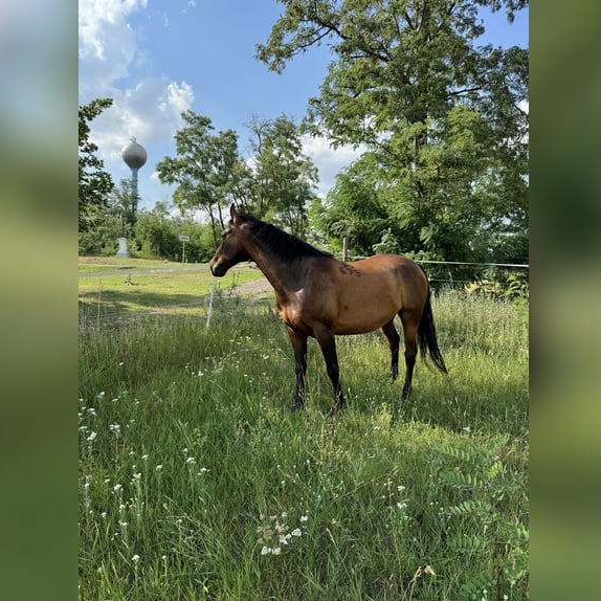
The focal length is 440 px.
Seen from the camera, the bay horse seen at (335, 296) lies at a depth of 377.5 centimetres.
